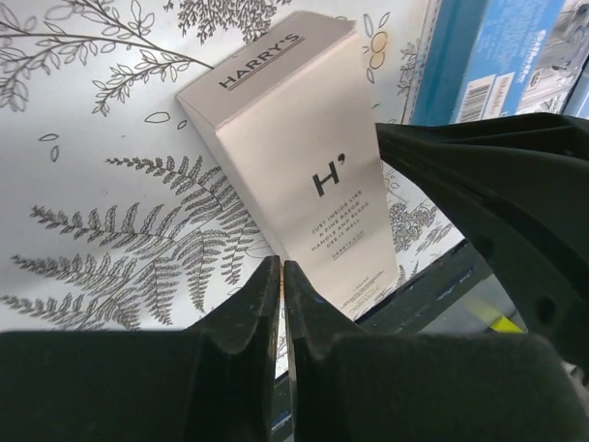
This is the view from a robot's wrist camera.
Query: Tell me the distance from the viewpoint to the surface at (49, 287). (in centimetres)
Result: 13.9 centimetres
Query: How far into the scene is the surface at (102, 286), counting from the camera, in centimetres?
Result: 15.3 centimetres
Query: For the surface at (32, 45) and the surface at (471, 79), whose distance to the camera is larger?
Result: the surface at (471, 79)
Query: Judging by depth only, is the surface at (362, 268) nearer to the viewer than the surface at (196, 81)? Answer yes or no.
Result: no
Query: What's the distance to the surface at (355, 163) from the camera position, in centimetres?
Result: 15.2 centimetres
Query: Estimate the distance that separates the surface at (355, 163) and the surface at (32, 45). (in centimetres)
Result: 11.1 centimetres
